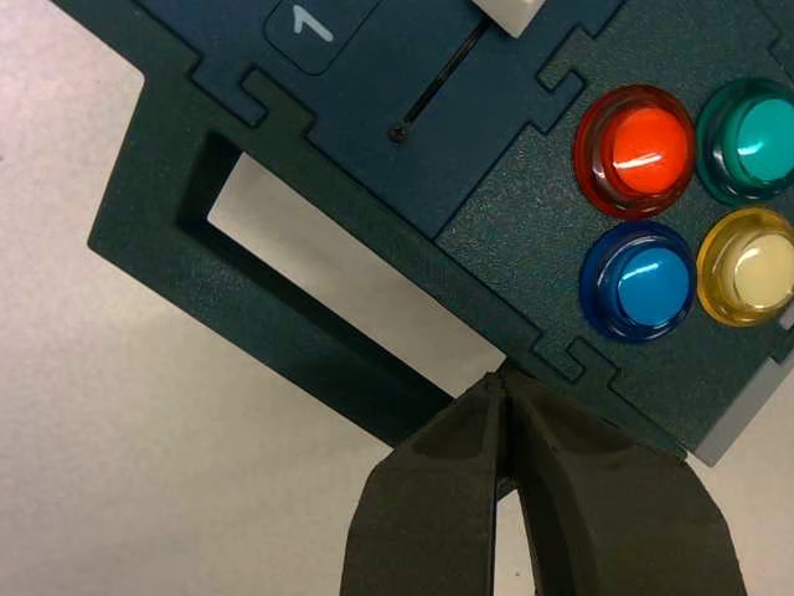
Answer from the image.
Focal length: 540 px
**The red round button near x=633, y=145 — how wide is it in reality (millimetres)?**
30

**camera to the red round button near x=633, y=145 distance pls
I need it in millimetres.**
130

